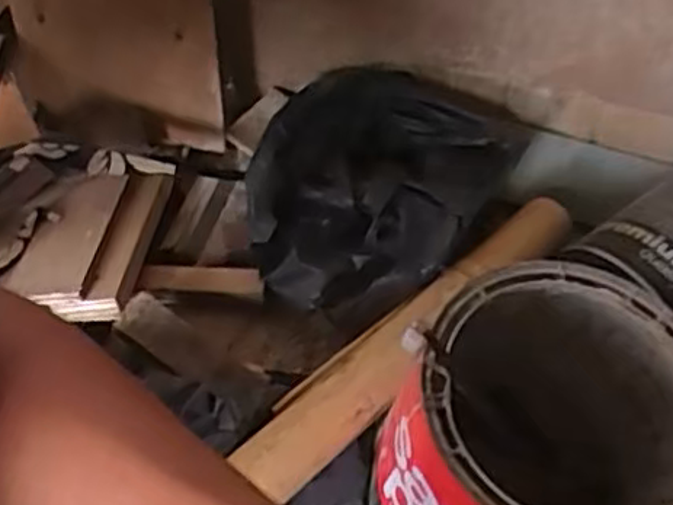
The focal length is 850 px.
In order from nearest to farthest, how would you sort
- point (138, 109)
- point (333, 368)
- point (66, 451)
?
1. point (66, 451)
2. point (333, 368)
3. point (138, 109)

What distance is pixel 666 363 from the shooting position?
0.47 meters

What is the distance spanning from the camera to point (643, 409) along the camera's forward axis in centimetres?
50.2

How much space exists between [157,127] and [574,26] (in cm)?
34.3

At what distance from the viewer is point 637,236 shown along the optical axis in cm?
57.2

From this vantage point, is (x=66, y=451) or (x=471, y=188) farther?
(x=471, y=188)

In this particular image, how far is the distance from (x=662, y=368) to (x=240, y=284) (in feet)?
0.97

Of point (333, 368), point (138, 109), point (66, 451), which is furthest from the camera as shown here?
point (138, 109)

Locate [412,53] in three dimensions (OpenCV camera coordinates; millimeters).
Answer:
(59, -157, 682)

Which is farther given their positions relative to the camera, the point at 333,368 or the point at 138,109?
the point at 138,109

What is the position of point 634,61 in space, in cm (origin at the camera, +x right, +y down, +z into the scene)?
(21.0, -13.5, 63.1)

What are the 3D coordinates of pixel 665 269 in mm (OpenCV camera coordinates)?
(204, 11, 560)

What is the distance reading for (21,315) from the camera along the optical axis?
0.31 m

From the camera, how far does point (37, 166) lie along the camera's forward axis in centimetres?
64.2

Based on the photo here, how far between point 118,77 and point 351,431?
0.36 metres

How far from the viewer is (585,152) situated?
2.282ft

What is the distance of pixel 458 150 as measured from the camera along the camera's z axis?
64.4 centimetres

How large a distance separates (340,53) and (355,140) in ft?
0.29

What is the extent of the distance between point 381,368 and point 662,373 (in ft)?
0.53

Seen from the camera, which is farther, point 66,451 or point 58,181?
point 58,181

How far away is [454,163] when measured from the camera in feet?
2.12

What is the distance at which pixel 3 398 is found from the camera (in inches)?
11.46

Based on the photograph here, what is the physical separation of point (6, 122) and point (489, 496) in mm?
565
